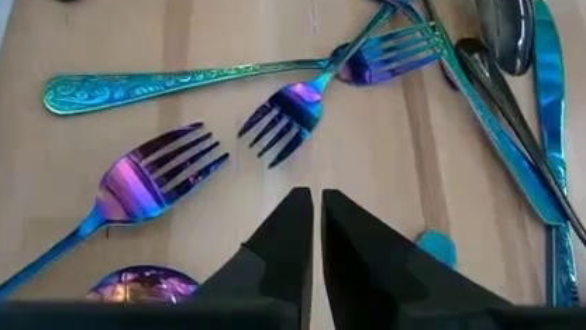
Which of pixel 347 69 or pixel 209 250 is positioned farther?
pixel 347 69

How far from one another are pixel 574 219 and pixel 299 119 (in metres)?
0.140

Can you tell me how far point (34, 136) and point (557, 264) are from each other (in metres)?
0.233

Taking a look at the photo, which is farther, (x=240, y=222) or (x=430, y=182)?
(x=430, y=182)

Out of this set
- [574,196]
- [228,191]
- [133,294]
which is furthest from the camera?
[574,196]

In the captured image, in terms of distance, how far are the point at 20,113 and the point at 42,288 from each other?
0.064m

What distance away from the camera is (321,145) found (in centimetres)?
20.3

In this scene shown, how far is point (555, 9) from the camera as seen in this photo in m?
0.287

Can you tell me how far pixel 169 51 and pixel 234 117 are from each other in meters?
0.040

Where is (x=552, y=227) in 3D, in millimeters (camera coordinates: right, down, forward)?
(125, 30, 228)

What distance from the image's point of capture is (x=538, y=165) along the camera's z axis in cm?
23.0

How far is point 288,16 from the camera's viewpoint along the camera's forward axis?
21.8cm

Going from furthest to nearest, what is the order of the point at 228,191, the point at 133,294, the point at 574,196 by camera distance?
the point at 574,196, the point at 228,191, the point at 133,294

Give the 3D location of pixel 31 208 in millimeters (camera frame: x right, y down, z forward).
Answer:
(-91, 15, 157)

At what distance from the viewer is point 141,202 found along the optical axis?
0.153 m

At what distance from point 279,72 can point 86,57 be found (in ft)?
0.270

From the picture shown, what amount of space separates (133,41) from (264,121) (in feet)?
0.213

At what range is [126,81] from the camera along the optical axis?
7.06 inches

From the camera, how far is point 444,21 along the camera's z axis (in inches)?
9.88

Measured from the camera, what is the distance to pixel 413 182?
0.697 feet

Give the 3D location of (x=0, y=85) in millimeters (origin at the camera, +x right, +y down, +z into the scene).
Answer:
(-110, -30, 165)

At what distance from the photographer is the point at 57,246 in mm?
152
